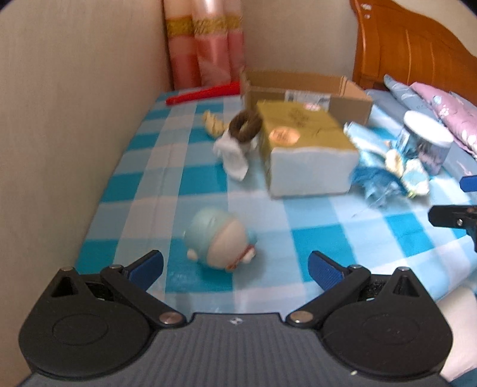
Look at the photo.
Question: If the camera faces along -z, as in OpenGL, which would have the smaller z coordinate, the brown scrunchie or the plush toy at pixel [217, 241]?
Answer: the brown scrunchie

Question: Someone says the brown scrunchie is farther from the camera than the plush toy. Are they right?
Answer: yes

